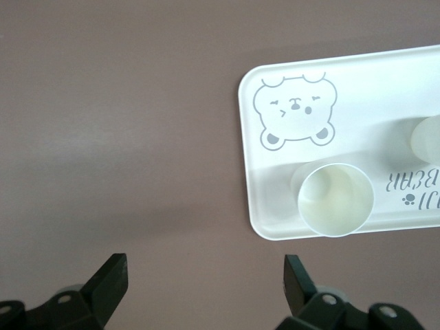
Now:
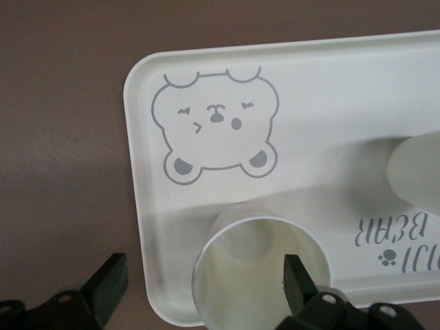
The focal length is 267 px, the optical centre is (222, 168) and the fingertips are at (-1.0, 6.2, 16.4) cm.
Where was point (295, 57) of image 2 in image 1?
[349, 65]
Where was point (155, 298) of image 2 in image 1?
[255, 222]
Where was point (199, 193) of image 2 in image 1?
[282, 156]
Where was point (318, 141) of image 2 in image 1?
[363, 121]
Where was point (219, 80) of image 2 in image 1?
[297, 82]
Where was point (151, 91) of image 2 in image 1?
[253, 90]
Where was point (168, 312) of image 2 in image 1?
[263, 232]
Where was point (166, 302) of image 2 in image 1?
[260, 226]
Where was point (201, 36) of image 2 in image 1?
[285, 53]
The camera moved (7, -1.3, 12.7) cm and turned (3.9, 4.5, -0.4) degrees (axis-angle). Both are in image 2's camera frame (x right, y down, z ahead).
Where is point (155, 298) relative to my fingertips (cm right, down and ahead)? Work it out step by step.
In image 1: (255, 222)
Lens distortion: small
Corrected for the turn = (255, 222) rotated by (-3.9, -4.5, 0.4) degrees = (234, 241)
Parallax in x = 234 − 155 = 79 px
Pixels from centre = 234 − 222 = 12 px
Depth = (focal length × move right − pixels from centre × move ahead) / parallax = (267 × 7 − 12 × 12.7) / 79 = (1869 − 152.4) / 79 = 1716.6 / 79 = 21.7 cm
Right of the camera = (x − centre x) × depth / focal length = (155 − 222) × 21.7 / 267 = -5.4 cm
Down from the camera = (y − centre y) × depth / focal length = (298 − 168) × 21.7 / 267 = 10.6 cm
From the fingertips = (right, down, depth) − fingertips = (-5.4, 10.6, 21.7) − (-1.0, 6.2, 16.4) = (-4.4, 4.4, 5.3) cm
Between the fingers? no
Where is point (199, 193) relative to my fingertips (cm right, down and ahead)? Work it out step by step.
In image 1: (282, 156)
Lens distortion: small
Corrected for the turn = (282, 156) rotated by (-3.9, -4.5, 0.4) degrees = (260, 175)
Parallax in x = 260 − 199 = 61 px
Pixels from centre = 260 − 222 = 38 px
Depth = (focal length × move right − pixels from centre × move ahead) / parallax = (267 × 7 − 38 × 12.7) / 61 = (1869 − 482.6) / 61 = 1386.4 / 61 = 22.7 cm
Right of the camera = (x − centre x) × depth / focal length = (199 − 222) × 22.7 / 267 = -2.0 cm
Down from the camera = (y − centre y) × depth / focal length = (193 − 168) × 22.7 / 267 = 2.1 cm
From the fingertips = (right, down, depth) − fingertips = (-2.0, 2.1, 22.7) − (-1.0, 6.2, 16.4) = (-1.0, -4.1, 6.3) cm
Between the fingers? no
